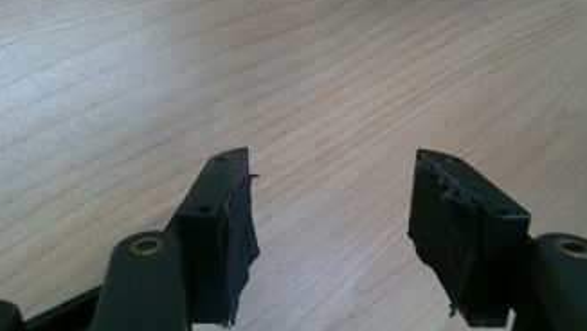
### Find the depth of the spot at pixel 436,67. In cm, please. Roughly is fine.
20

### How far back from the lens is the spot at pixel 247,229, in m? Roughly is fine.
0.10

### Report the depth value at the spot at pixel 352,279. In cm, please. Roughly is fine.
16

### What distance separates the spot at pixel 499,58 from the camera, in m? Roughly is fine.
0.22

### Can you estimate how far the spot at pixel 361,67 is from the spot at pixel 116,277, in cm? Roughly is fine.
14

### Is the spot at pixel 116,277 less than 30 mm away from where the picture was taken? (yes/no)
No.

